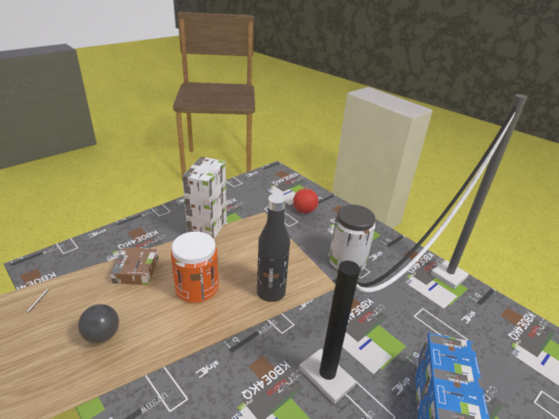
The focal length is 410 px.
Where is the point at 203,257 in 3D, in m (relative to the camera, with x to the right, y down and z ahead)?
(-0.139, 0.088, 0.756)

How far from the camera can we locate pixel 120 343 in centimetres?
73.1

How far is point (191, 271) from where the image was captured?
76.1cm

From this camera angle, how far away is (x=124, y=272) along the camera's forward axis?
2.739 feet

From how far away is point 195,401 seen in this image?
655 mm

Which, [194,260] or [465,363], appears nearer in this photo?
[465,363]

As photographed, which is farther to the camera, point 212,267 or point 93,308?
point 212,267

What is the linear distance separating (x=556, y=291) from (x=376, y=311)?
4.864ft

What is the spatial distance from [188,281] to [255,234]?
0.862 ft

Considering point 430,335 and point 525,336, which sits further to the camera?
point 525,336

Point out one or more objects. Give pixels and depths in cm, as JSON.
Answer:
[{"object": "bottle", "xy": [273, 253], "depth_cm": 75.4}, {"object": "jar", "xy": [352, 235], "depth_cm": 84.8}, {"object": "box", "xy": [205, 196], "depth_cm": 89.5}]

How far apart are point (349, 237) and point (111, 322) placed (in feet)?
1.560

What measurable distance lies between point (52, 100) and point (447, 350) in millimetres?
2570

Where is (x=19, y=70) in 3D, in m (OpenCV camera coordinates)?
(-1.430, -0.762, 2.269)

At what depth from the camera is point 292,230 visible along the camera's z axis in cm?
103.0

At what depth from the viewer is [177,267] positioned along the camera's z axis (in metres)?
0.768

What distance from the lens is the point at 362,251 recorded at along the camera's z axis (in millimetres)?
876

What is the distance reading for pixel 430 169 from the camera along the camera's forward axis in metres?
2.737
